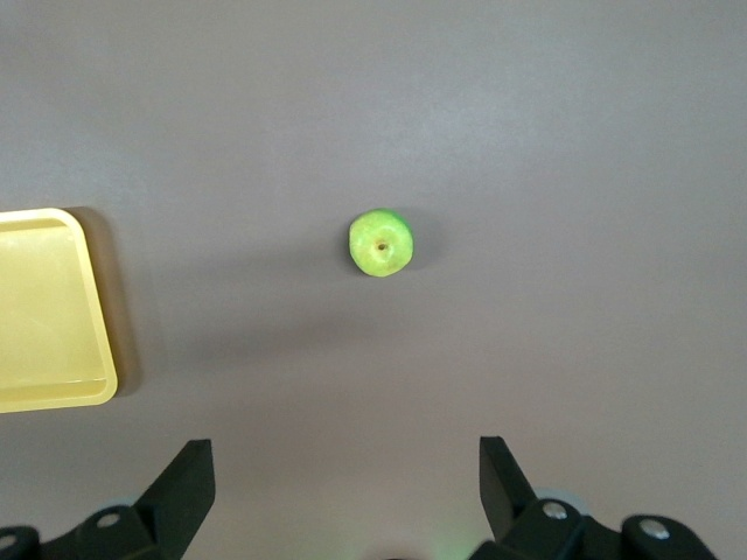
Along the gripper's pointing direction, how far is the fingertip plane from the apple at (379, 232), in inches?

Something like 14 inches.

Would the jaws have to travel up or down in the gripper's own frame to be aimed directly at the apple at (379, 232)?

Go up.

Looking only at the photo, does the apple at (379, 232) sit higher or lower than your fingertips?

The apple at (379, 232) is higher in the photo.

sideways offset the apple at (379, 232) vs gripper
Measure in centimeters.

Maybe 2 centimeters right.

